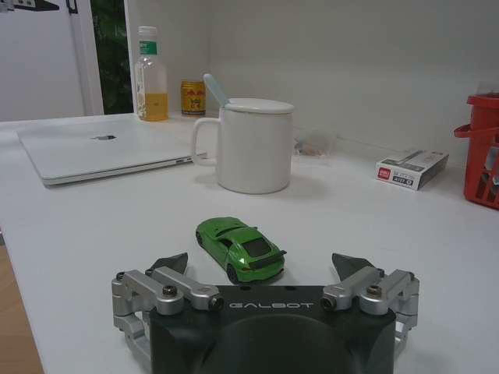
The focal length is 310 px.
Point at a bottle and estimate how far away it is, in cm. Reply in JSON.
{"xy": [150, 69], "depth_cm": 68.5}
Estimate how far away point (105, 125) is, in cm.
60.3
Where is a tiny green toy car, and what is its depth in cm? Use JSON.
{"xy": [248, 256], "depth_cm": 19.5}
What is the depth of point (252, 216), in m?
0.299
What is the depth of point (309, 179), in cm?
40.2
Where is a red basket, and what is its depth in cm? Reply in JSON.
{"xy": [482, 132], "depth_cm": 31.6}
